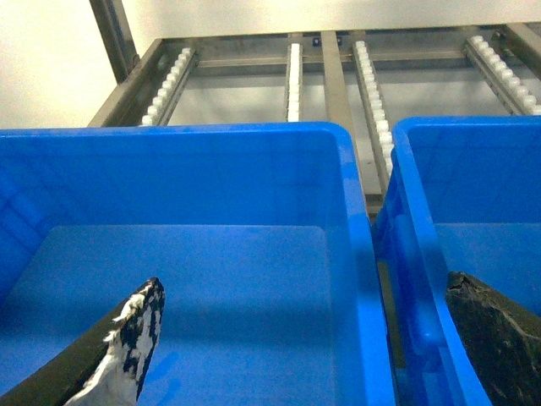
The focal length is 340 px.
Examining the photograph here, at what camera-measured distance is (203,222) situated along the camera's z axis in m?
0.466

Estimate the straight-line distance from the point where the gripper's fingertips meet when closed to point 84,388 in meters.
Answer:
0.059

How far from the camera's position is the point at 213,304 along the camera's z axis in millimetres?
402

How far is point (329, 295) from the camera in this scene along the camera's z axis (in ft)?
1.308

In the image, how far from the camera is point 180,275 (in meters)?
0.428

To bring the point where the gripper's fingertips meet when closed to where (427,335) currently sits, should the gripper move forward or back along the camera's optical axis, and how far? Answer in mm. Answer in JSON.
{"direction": "forward", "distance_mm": 118}

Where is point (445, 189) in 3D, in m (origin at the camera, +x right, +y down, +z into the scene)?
(0.195, -0.027, 0.398)

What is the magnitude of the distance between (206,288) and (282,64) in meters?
0.674

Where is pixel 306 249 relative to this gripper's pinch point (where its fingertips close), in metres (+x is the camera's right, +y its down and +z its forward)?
(0.027, 0.025, 0.337)

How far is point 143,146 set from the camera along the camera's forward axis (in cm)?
37.1

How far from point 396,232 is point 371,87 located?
1.780ft

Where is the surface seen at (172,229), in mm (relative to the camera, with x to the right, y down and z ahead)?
(-145, 23, 470)

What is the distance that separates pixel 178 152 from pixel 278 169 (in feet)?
0.364

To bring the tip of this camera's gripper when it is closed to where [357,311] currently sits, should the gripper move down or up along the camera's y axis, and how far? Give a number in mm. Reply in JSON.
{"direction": "down", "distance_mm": 41}

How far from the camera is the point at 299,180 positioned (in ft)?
1.298

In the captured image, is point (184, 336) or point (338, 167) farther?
point (184, 336)

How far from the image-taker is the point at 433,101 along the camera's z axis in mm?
948

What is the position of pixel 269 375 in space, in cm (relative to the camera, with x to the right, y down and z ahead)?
(-1.0, 16.6, 34.9)

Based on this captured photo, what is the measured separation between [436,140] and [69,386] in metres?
0.362

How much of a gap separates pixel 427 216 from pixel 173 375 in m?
0.293

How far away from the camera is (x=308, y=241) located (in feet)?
1.457

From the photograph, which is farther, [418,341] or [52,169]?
[52,169]

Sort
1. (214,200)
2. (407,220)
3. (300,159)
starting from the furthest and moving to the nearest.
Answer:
1. (214,200)
2. (300,159)
3. (407,220)

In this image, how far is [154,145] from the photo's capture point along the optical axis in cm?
36.8

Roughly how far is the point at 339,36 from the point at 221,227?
0.662 meters

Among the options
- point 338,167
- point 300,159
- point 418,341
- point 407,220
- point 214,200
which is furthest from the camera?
point 214,200

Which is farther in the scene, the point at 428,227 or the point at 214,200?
the point at 214,200
